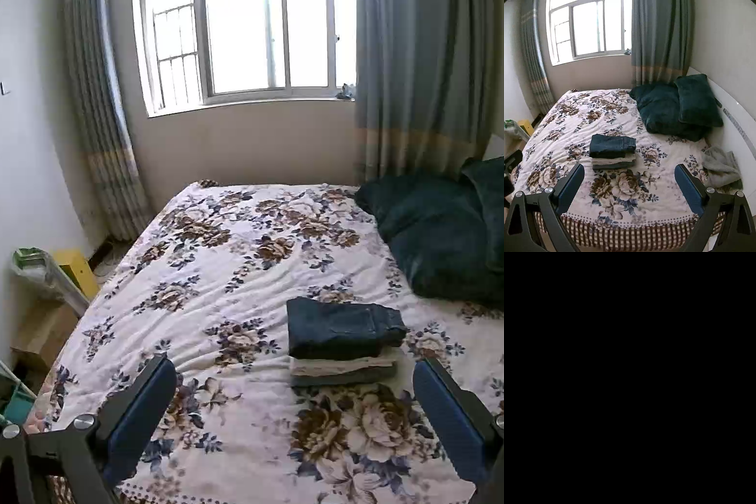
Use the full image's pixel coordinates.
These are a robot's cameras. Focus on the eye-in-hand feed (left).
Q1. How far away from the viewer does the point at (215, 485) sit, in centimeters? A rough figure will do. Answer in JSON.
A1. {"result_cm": 56}

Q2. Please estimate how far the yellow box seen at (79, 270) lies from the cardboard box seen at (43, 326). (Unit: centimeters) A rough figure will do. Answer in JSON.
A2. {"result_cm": 48}

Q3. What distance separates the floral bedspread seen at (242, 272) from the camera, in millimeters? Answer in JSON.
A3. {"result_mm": 1206}

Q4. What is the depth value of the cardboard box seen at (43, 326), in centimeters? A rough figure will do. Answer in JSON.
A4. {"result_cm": 149}

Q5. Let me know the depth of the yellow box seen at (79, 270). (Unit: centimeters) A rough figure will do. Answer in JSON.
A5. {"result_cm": 183}

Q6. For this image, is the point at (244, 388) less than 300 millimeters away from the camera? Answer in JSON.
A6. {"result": false}

